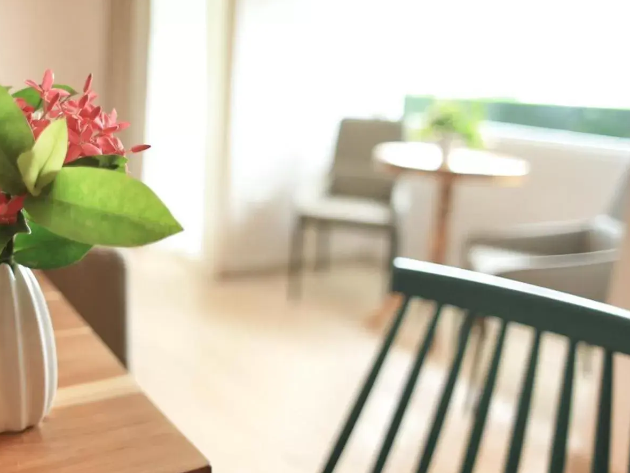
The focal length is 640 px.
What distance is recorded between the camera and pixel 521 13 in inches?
132

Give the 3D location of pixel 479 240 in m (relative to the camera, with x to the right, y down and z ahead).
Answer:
(0.65, 0.02, 2.58)

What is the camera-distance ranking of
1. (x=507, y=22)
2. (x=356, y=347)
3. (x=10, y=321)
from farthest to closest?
(x=507, y=22)
(x=356, y=347)
(x=10, y=321)

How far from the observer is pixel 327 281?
3695 mm

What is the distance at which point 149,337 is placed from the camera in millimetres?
2737

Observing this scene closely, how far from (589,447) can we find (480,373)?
1.93 ft

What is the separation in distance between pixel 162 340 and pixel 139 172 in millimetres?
1290

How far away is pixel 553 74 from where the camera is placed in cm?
331

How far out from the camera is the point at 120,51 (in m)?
3.64

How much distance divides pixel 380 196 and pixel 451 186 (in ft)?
2.50

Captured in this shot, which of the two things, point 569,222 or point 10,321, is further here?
point 569,222

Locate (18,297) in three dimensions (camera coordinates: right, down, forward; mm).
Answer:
(-345, 72, 731)

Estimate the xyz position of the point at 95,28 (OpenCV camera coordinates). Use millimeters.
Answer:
(-1303, -1235, 3736)

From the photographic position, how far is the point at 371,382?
36.1 inches

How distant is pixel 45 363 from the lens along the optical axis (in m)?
0.75

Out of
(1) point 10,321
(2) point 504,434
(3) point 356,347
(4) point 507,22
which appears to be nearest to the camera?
(1) point 10,321

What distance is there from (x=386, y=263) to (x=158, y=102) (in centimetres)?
164

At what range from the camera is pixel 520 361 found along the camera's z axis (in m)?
2.68

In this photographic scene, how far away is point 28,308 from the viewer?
2.42 feet

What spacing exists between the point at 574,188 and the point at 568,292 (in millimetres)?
1182

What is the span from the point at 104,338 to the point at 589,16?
9.06ft

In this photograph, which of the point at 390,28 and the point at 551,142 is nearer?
the point at 551,142
